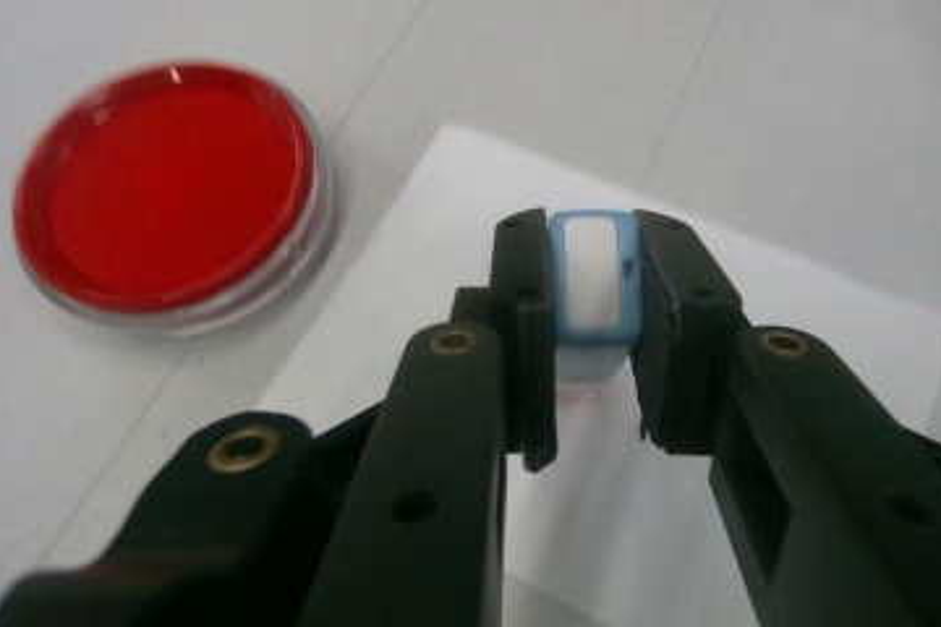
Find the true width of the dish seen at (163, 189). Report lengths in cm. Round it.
7
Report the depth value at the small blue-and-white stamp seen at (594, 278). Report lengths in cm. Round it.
10
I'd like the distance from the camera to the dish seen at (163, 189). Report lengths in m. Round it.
0.15
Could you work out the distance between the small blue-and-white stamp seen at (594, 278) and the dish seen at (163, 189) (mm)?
123
